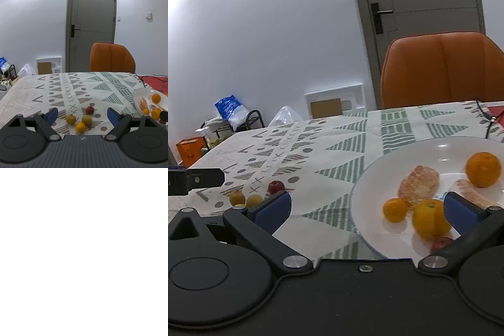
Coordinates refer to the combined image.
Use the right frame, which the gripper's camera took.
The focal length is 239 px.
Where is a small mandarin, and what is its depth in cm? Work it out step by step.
Position in the image: (394, 209)
Opposite edges: (388, 221), (400, 198)
Size in the image = sqrt((400 - 388)^2 + (221 - 198)^2) = 26 px
Real size ≈ 2.6 cm
Distance from the camera = focal length * real size / size in the image = 239 * 2.6 / 26 = 23.9 cm
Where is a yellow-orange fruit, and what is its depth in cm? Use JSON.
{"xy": [430, 219], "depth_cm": 19.3}
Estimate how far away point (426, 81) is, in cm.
75.0
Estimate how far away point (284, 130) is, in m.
0.564
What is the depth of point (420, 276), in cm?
5.1
